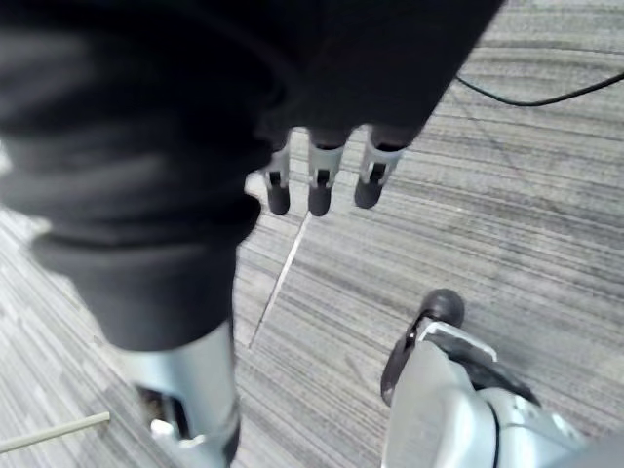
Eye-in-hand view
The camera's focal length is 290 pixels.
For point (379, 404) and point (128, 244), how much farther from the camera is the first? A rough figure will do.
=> Roughly 418 mm.
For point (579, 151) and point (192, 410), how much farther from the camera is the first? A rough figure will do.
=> Roughly 335 mm.
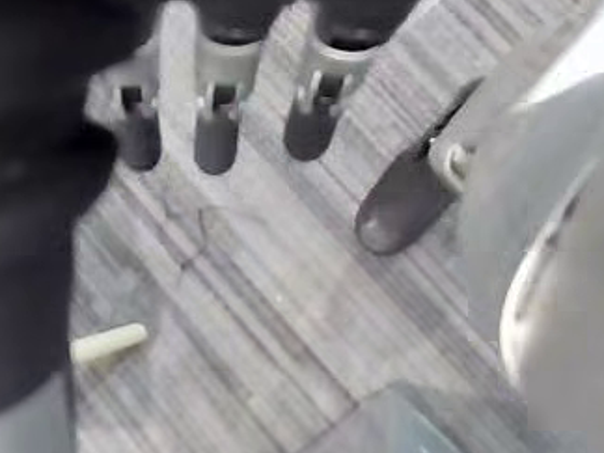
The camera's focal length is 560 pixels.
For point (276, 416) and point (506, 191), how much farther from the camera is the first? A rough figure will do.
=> Roughly 409 mm.
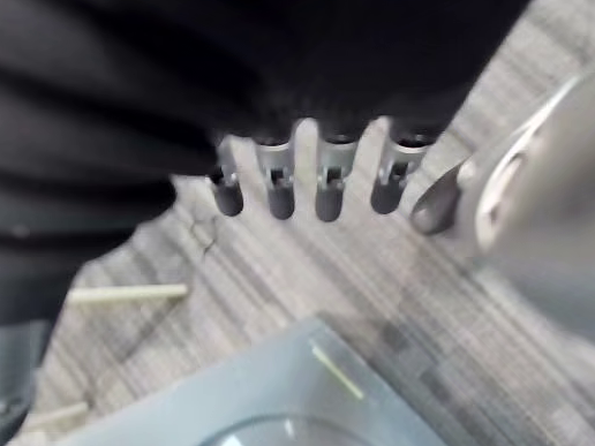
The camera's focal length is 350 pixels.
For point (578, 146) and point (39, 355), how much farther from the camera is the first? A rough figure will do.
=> Roughly 68 mm.
